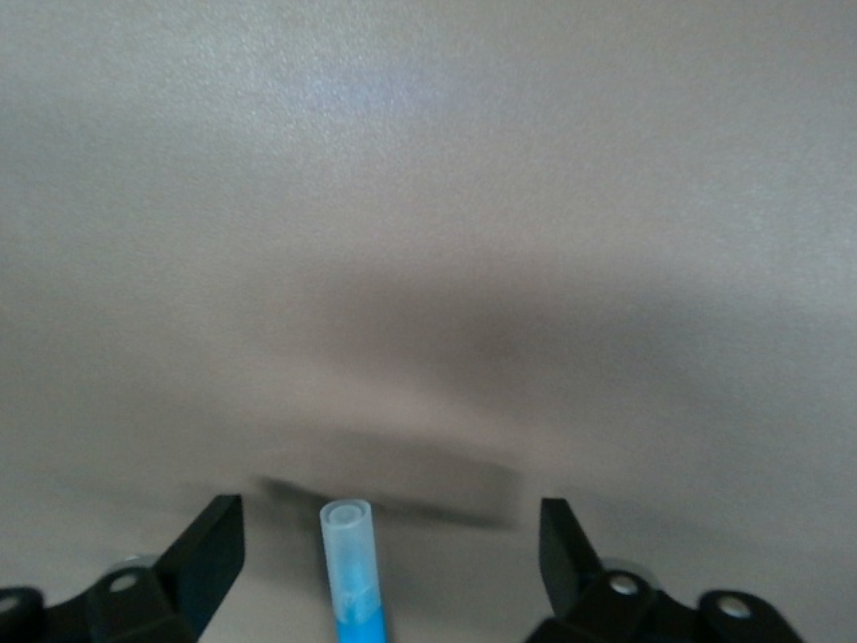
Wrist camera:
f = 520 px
the marker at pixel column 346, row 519 left/right of gripper - left
the marker distance to camera - 15.9 cm
